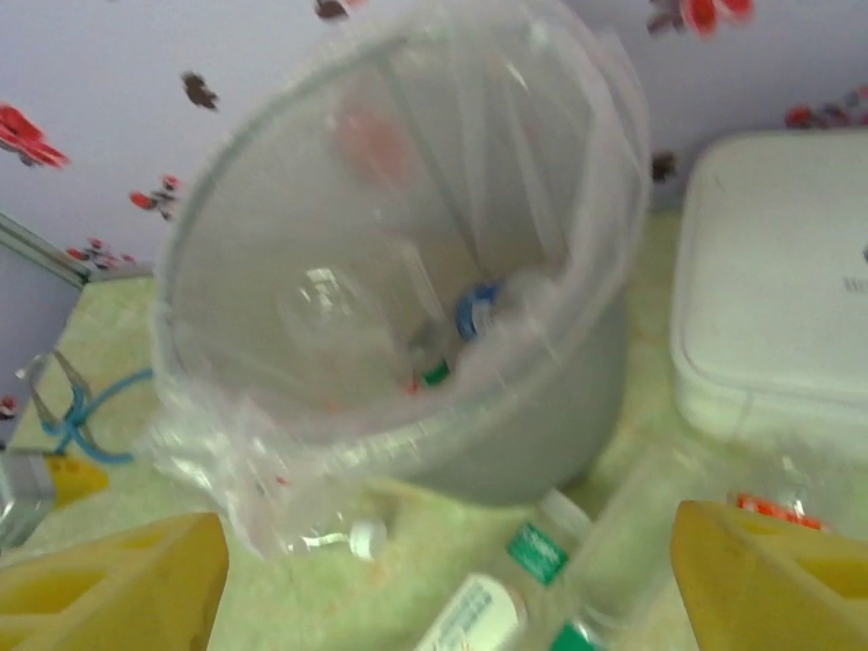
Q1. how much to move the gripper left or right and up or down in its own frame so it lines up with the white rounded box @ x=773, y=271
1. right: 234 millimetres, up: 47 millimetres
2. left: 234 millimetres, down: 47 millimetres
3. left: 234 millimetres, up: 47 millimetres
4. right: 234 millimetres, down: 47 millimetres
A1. 4.

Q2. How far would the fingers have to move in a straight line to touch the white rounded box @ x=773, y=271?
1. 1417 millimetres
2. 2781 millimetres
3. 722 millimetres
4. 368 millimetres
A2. 4.

